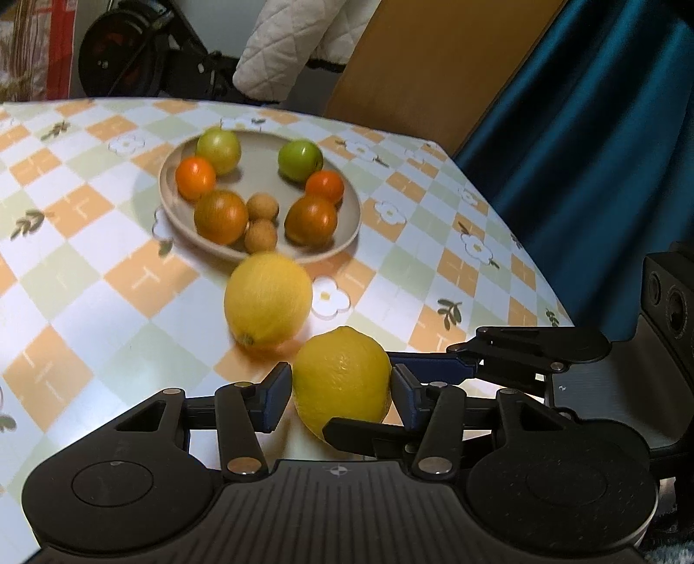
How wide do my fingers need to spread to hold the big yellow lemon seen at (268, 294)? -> About 5.7 cm.
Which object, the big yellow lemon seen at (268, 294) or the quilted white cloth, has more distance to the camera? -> The quilted white cloth.
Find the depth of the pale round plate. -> About 32.2 cm.
